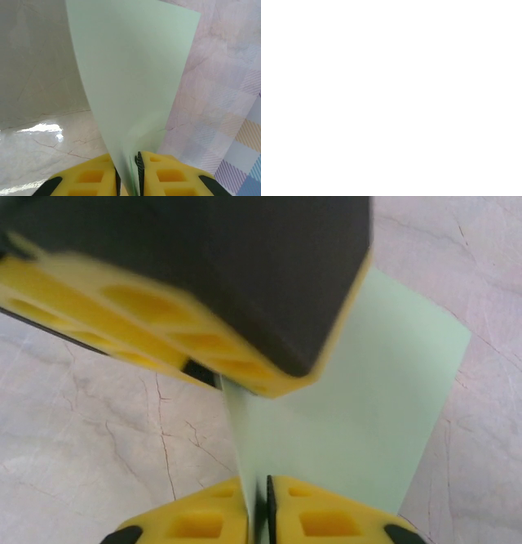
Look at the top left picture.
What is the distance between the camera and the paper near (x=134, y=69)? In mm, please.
125mm

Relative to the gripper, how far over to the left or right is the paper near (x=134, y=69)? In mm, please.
4mm to the right

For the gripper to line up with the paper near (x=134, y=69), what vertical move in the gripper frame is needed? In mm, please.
38mm up

